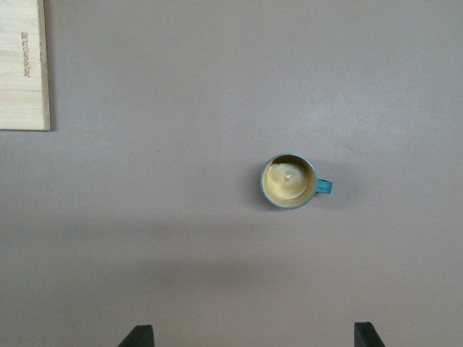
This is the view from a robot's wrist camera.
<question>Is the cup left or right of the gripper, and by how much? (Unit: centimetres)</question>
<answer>right: 3.3</answer>
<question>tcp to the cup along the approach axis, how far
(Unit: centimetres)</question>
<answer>42.6</answer>
